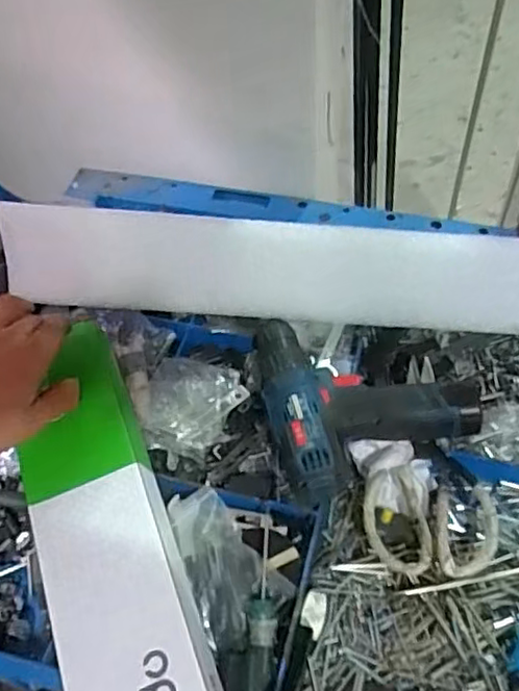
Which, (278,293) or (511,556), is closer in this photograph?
(511,556)

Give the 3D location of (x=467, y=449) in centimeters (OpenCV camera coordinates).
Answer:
(19.2, 9.5, 62.2)

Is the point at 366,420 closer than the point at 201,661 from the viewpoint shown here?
No

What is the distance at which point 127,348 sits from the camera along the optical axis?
0.686m

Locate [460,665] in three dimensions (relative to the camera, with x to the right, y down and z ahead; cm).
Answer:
(15.7, 25.0, 52.8)

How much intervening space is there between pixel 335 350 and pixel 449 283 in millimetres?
131

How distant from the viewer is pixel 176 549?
1.829 feet

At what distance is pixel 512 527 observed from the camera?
1.926ft

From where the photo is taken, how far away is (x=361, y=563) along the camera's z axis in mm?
573

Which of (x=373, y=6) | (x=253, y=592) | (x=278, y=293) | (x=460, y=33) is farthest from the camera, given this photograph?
(x=460, y=33)

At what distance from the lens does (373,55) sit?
1183mm

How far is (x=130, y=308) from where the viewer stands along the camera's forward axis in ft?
2.200

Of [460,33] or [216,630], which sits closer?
[216,630]

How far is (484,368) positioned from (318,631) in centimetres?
30.9

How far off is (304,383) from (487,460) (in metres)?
0.176

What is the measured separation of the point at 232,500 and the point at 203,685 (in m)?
0.163

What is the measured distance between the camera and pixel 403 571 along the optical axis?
542mm

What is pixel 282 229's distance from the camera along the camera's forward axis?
631 mm

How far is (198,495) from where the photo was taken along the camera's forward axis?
59.1 cm

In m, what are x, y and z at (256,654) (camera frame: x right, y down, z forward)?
(-0.002, 0.232, 0.515)

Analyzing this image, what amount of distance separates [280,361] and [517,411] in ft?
0.763

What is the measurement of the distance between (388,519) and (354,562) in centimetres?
4.6

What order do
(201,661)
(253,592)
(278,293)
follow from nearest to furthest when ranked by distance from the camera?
(201,661), (253,592), (278,293)
